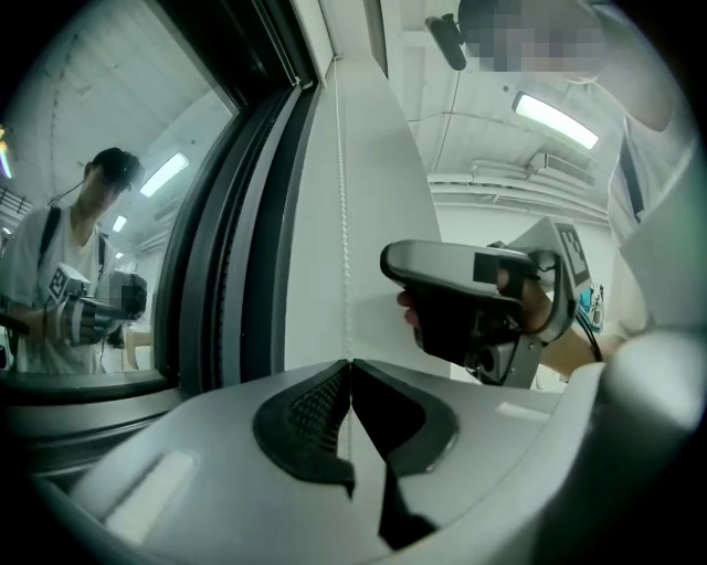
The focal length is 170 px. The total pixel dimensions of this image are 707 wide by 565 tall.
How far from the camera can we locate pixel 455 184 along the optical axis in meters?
1.505

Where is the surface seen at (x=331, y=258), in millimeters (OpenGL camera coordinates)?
(-27, 33, -240)

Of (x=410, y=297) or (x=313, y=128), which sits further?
(x=313, y=128)

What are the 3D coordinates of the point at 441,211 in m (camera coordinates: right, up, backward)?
(1.159, 0.900, -1.887)

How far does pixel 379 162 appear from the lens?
264 mm

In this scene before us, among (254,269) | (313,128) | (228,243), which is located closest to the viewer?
(228,243)

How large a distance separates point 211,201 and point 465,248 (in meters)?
0.324

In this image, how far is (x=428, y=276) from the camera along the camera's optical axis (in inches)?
3.95

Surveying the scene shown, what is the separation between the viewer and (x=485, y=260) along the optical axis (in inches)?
3.59

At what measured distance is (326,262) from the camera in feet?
0.788

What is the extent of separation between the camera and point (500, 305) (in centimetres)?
9.3

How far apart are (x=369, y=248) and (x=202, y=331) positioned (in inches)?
9.58

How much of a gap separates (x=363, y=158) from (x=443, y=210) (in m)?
2.104

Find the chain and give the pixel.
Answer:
(344, 222)

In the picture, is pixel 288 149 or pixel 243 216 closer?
pixel 243 216

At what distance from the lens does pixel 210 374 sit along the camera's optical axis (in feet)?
0.490

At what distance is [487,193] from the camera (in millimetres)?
1504

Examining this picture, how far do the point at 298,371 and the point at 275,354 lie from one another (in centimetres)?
14.2
